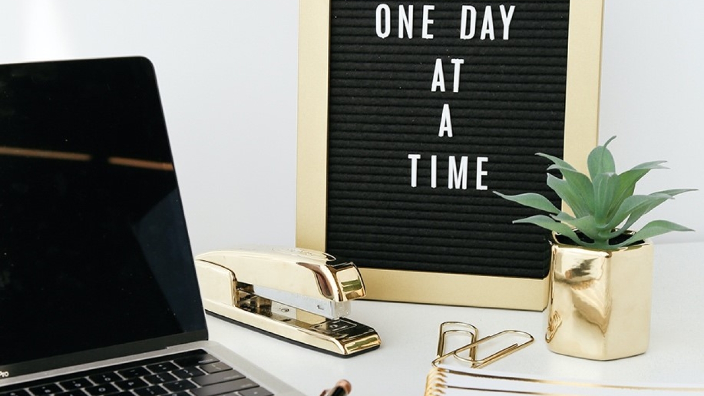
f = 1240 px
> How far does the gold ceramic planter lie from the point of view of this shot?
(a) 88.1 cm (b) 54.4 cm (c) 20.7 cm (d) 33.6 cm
(a) 88.1 cm
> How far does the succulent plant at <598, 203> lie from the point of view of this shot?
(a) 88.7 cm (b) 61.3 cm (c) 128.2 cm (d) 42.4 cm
(a) 88.7 cm
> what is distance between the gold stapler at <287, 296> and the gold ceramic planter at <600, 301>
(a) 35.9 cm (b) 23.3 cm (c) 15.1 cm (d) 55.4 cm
(b) 23.3 cm
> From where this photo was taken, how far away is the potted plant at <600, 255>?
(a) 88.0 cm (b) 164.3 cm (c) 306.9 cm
(a) 88.0 cm
